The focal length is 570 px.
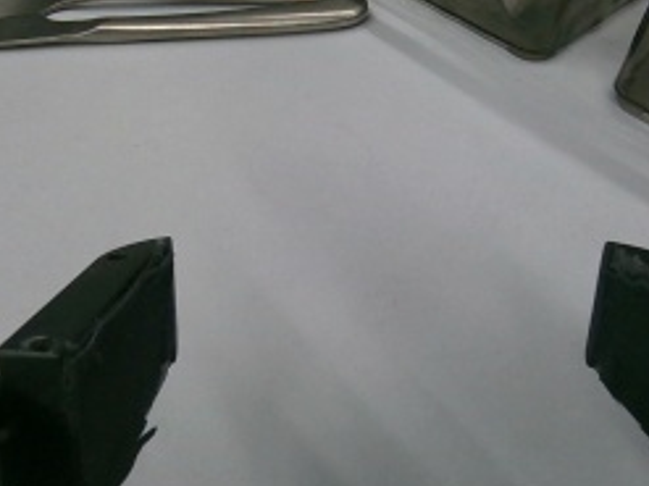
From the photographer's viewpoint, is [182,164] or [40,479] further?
[182,164]

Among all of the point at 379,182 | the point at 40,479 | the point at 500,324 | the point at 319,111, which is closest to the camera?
the point at 40,479

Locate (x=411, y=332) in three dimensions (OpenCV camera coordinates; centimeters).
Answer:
(2.2, 2.3, 14.5)

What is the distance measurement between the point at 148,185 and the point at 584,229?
131mm

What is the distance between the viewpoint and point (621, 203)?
16.6 centimetres

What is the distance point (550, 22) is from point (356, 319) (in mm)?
129

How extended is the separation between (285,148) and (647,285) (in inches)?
4.91

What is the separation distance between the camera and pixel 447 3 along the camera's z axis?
0.222 meters

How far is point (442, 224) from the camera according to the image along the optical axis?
16.5 cm

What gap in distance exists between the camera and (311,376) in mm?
139

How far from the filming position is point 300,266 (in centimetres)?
15.9

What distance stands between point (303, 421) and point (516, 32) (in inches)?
6.12

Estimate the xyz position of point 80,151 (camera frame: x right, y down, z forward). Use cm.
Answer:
(-8.2, -3.1, 19.1)

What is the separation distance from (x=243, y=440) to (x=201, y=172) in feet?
0.287

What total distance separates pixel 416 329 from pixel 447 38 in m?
0.127

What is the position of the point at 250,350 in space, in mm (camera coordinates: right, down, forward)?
(-18, 27, 144)

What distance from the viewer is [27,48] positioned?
0.228 m

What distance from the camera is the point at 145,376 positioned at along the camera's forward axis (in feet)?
0.266

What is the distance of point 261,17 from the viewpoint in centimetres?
22.3

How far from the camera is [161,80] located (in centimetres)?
21.2

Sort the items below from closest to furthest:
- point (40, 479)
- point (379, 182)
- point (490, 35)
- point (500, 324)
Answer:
point (40, 479), point (500, 324), point (379, 182), point (490, 35)

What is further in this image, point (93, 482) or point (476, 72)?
point (476, 72)

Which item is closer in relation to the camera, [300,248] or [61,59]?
[300,248]
